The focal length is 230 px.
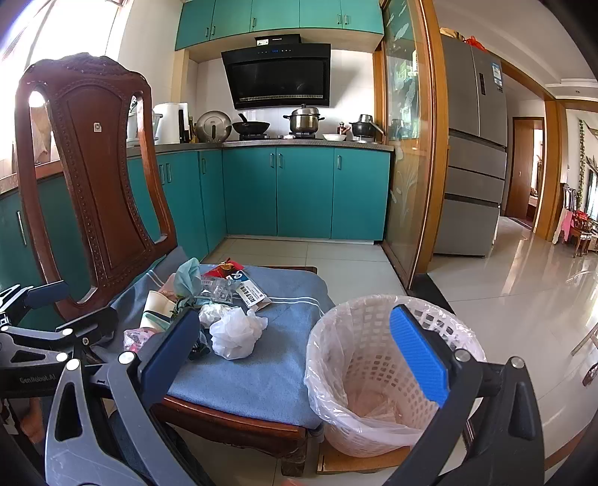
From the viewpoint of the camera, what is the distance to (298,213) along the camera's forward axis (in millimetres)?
1760

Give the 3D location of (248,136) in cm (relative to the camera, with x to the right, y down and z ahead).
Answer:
(-39.1, -87.2, 172.5)

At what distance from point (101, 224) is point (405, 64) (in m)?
1.769

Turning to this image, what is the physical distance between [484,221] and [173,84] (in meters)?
2.900

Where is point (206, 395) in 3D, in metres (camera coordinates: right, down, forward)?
(-0.122, 0.207, 0.244)

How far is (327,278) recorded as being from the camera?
136.5 cm

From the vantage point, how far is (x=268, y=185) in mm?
1689

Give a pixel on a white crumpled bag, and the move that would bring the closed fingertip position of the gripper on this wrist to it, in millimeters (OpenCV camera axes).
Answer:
(234, 333), offset (-89, 92, 171)

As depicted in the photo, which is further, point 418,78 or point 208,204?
point 208,204

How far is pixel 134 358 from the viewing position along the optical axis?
61mm

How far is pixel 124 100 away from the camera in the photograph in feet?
1.198

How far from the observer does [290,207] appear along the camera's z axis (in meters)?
1.743

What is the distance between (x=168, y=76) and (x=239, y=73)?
2.116 feet

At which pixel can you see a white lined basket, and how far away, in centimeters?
(377, 377), 42.9 centimeters

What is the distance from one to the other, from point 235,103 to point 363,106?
1210mm

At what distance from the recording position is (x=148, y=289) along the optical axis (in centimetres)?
47.5

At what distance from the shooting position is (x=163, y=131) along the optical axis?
981 millimetres

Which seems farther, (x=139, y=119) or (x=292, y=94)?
(x=292, y=94)

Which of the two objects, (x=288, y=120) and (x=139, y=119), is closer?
(x=139, y=119)
